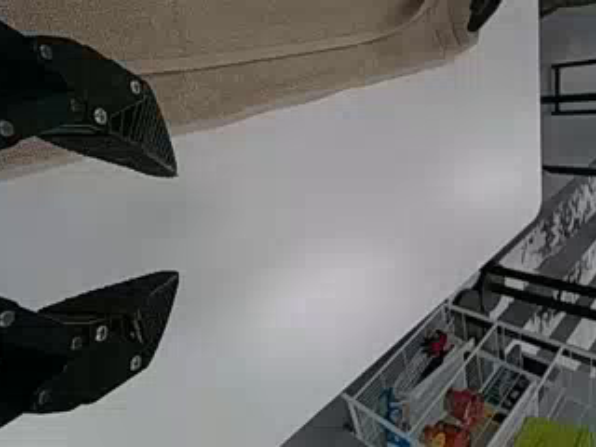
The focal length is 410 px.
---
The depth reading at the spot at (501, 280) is 2425 millimetres.
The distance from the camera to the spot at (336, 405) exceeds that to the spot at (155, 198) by 1403 millimetres.
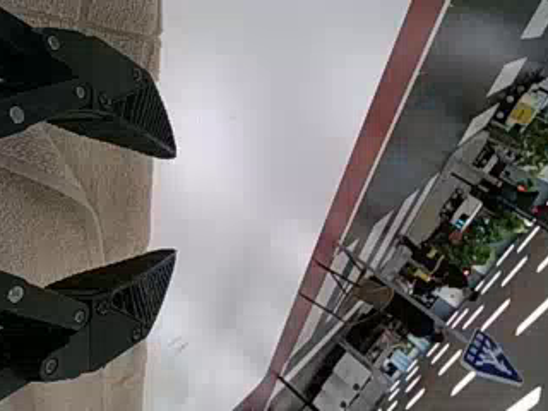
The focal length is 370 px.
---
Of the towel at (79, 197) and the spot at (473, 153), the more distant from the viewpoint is the spot at (473, 153).
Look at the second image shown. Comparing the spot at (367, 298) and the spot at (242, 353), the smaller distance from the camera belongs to the spot at (242, 353).
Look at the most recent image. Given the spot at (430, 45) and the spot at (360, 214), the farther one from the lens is the spot at (360, 214).
